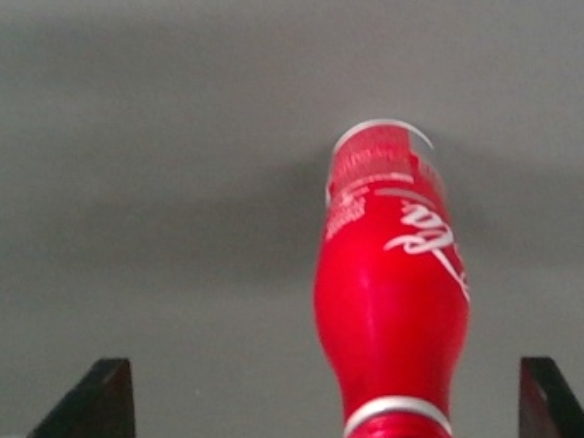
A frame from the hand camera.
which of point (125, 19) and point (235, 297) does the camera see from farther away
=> Point (235, 297).
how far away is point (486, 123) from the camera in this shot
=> 28.9 centimeters.
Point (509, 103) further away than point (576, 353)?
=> Nope.
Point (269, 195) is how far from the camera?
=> 31.4 centimeters.
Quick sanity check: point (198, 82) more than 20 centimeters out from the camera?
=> Yep.
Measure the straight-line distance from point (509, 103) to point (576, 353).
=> 15.0 centimeters.
